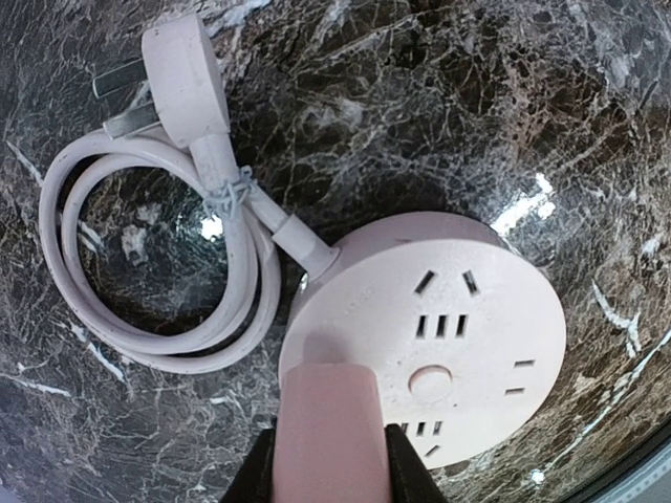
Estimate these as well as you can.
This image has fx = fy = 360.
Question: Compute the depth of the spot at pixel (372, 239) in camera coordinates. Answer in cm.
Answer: about 10.6 cm

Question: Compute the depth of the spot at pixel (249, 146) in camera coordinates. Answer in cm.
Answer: about 11.3 cm

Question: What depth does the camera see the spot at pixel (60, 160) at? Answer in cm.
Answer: about 10.7 cm

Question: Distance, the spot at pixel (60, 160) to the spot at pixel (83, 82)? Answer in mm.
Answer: about 31 mm

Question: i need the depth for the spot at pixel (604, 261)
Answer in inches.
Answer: about 4.8 in

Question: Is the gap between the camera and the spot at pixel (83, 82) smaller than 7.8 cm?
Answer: no

